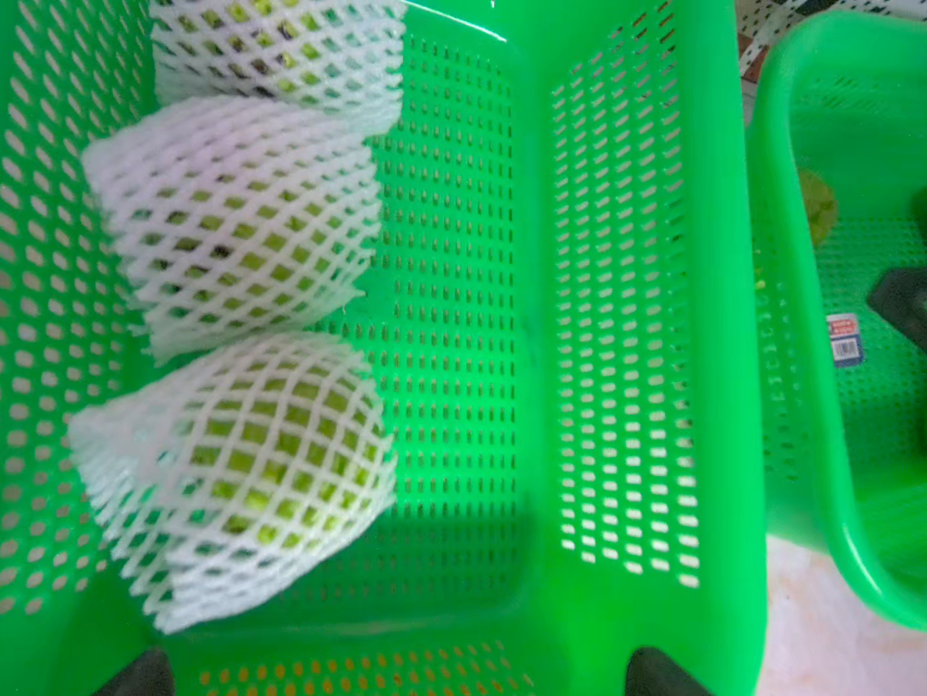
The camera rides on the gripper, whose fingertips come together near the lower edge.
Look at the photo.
Prompt: find the forward offset of the small printed label @ (845, 331) from the fingertips along the approach axis
1: 10.2 in
2: 21.6 in
Response: 1

Prompt: Is the small printed label @ (845, 331) sitting left or right of the fingertips?
1: left
2: right
Response: 2

Prompt: Along the gripper's forward direction, how far do the fingertips have left to the shallow green basket @ (411, 695)?
1: 2.3 in
2: 1.1 in
Response: 1

